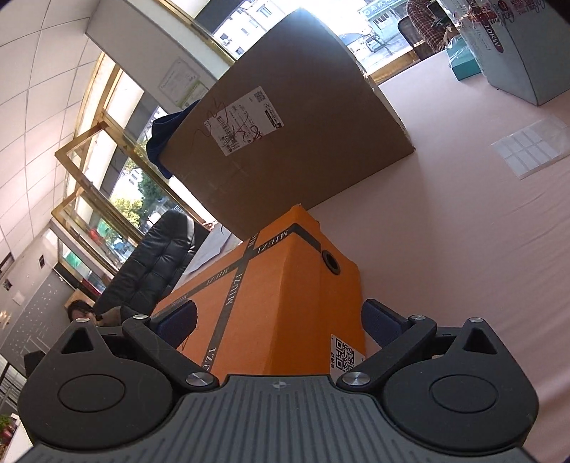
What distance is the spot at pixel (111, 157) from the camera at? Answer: The camera is 115.5 in from the spot at pixel (111, 157).
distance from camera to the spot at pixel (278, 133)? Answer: The spot at pixel (278, 133) sits about 16.3 in away.
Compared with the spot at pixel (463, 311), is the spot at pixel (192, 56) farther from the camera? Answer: yep
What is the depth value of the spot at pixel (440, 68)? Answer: Depth: 24.0 in.
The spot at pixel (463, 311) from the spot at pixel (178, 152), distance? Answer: 20.9 in or so.
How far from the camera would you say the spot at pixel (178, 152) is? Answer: Looks like 19.4 in.
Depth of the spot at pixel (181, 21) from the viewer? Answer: Maybe 56.4 in.
